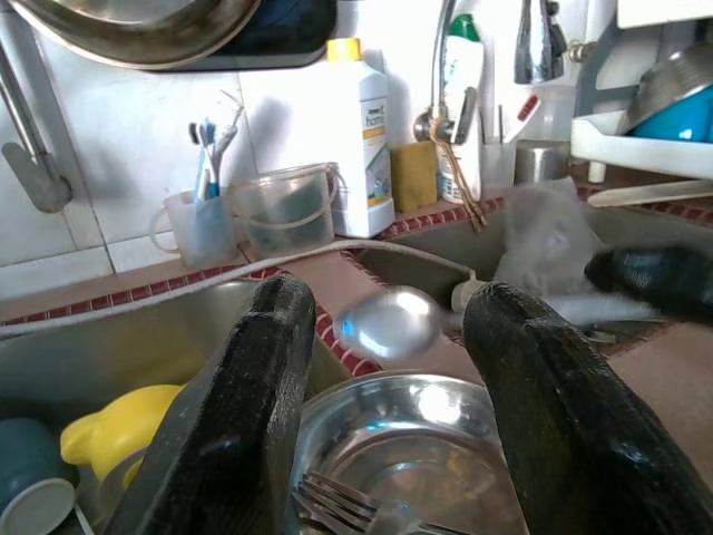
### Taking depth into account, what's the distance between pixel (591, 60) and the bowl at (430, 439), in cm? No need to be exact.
65

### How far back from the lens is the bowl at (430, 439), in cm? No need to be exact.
23

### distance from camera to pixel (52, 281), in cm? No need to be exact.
49

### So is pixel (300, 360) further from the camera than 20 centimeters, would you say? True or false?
false

